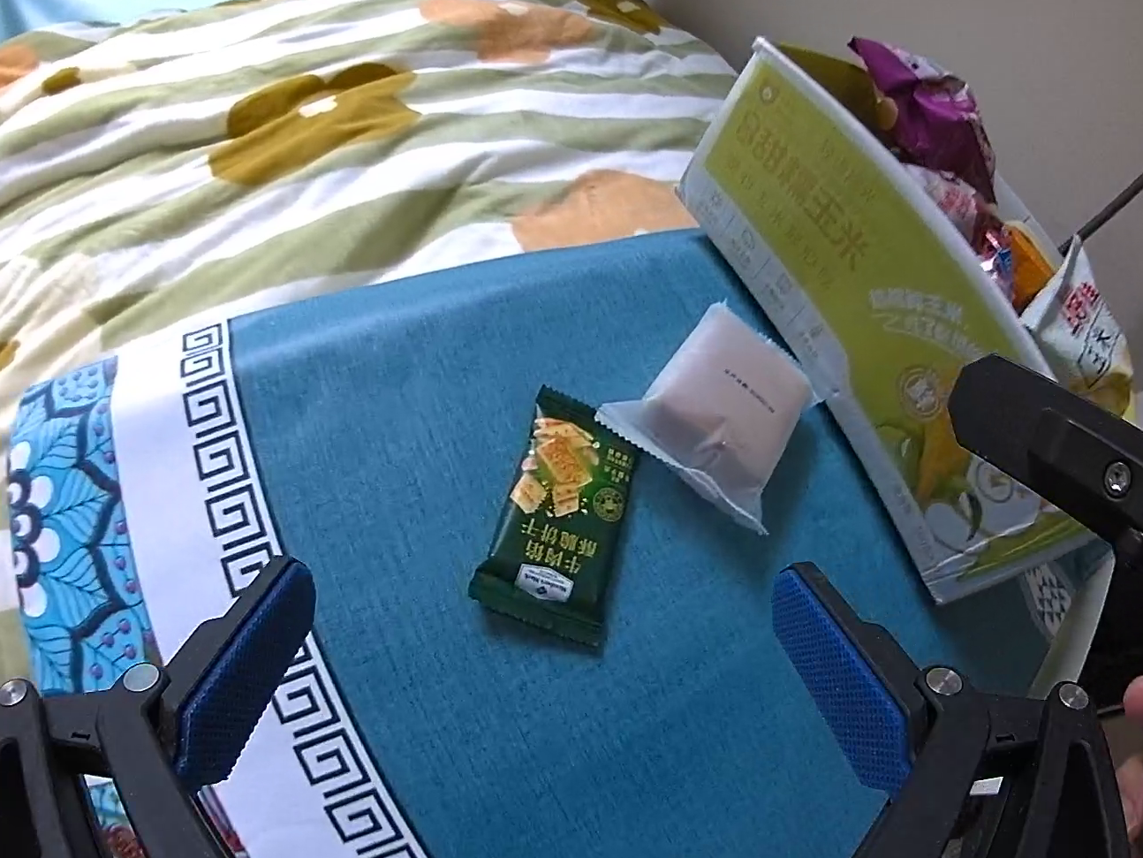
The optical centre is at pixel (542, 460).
Tell me the x, y and z of the dark green cracker packet as seen from the camera, in centimetres, with x right, y down, z forward. Answer: 0.5, 4.3, 21.0
so where's the frosted white pouch relative to the camera? x, y, z please, in centimetres, axes x right, y down, z forward. Answer: 6.9, 0.1, 22.2
